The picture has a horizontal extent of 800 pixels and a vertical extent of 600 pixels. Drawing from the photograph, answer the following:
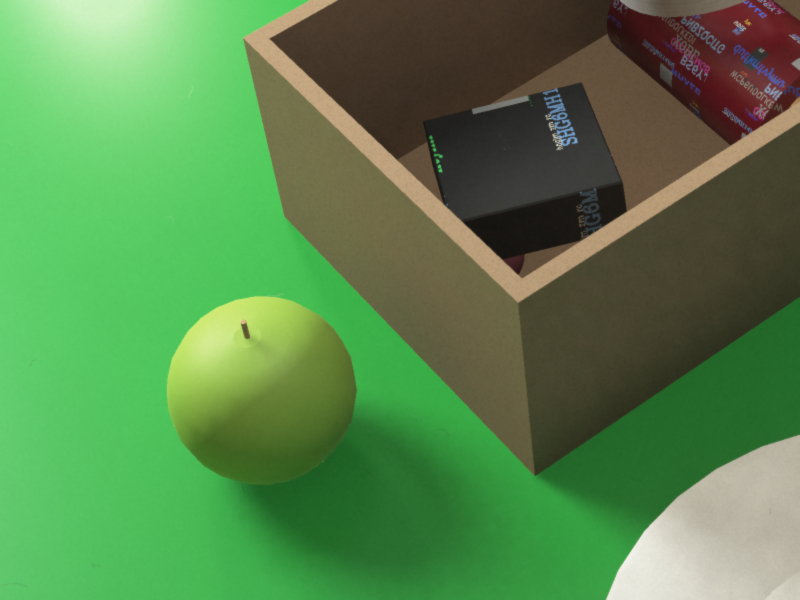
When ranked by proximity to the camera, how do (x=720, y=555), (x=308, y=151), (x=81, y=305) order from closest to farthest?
(x=720, y=555), (x=308, y=151), (x=81, y=305)

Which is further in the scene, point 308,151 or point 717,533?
point 308,151

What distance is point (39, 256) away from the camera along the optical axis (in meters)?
0.956

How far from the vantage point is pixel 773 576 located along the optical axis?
0.792 metres

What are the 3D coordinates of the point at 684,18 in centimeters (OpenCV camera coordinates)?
(13.2, -13.1, 90.1)

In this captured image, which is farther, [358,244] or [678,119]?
[678,119]

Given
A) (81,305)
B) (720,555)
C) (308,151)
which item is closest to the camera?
(720,555)

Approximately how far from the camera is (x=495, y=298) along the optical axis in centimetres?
76.8

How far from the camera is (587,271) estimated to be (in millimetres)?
766

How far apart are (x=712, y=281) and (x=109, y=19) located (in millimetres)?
400

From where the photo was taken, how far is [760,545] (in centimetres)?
79.8

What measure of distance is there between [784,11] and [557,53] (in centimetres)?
13.5

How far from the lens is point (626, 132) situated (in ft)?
3.156

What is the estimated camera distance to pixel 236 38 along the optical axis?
104.1 cm

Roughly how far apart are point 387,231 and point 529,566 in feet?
0.509

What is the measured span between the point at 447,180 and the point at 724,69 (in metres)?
0.139

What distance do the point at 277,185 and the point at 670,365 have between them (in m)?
0.214

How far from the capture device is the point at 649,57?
0.920 meters

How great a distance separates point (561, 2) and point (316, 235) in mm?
174

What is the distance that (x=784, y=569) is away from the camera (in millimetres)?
794

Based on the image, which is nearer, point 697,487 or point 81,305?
point 697,487

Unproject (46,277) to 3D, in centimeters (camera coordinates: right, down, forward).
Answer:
(-17.3, -1.1, 94.7)

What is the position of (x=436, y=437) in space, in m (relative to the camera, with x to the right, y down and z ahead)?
(0.016, 0.061, 0.861)
